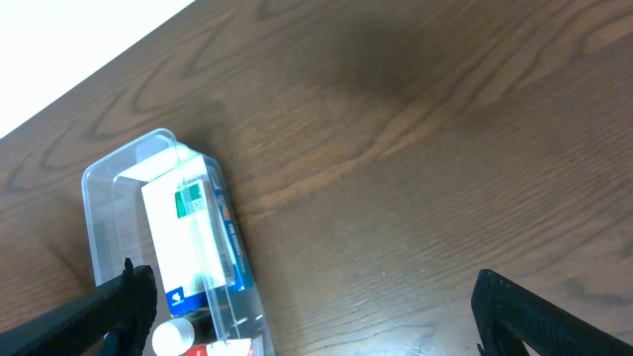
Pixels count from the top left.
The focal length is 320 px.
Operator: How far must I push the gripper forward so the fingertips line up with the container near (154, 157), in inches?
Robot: 10.8 inches or so.
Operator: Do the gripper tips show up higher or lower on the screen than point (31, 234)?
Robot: The gripper tips are lower in the photo.
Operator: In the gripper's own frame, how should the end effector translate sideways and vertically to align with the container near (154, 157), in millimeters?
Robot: It's 186 millimeters left and 63 millimeters down.
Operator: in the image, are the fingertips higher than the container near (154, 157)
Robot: No.
